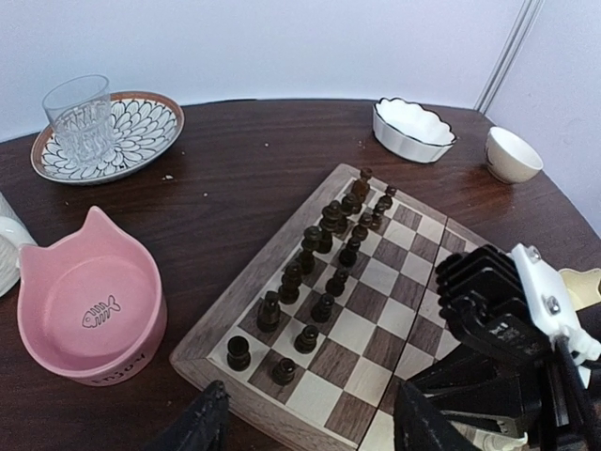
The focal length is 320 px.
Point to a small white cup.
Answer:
(514,155)

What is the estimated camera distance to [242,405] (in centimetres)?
18.5

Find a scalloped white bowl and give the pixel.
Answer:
(413, 132)

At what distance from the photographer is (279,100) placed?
0.508 meters

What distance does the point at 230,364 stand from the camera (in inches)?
7.73

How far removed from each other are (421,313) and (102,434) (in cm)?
27.4

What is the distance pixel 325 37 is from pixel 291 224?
38.1cm

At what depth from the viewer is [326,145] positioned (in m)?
0.438

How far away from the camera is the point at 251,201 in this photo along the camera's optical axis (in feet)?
1.111

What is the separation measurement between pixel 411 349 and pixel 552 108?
72.3cm

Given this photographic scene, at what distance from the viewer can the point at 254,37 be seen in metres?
0.434

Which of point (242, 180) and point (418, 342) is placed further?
point (242, 180)

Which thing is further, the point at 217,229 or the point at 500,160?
the point at 500,160

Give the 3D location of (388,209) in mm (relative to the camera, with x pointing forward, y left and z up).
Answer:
(334, -85, 28)

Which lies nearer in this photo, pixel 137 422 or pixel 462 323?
pixel 462 323

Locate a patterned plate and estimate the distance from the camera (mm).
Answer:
[141,141], 361 mm

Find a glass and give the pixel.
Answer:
(80,117)

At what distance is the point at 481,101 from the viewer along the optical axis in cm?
73.2

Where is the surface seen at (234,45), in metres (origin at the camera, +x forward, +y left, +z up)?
(0.432, 0.119, 0.300)

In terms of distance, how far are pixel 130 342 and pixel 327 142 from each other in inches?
14.16

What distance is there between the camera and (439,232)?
1.073ft
